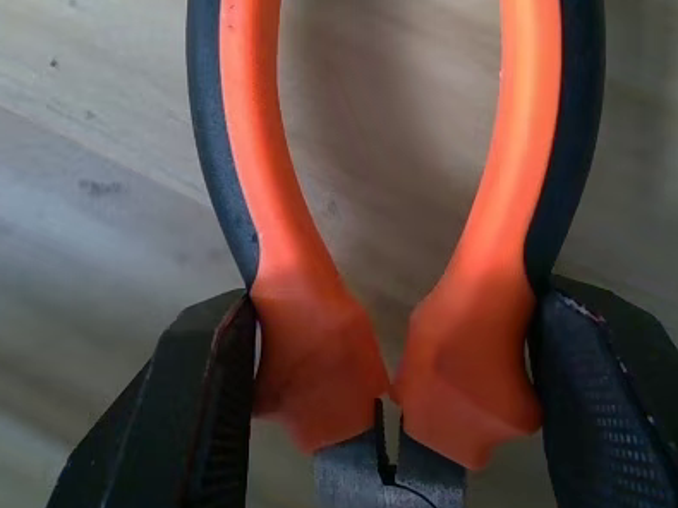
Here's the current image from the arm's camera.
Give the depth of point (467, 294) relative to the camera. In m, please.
About 0.085 metres
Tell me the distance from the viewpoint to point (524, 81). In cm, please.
About 8.3 centimetres
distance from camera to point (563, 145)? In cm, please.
About 8.3 centimetres
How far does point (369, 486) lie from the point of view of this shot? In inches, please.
About 3.6 inches
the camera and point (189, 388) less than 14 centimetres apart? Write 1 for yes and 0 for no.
1
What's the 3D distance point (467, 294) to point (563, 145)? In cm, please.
About 2.2 centimetres
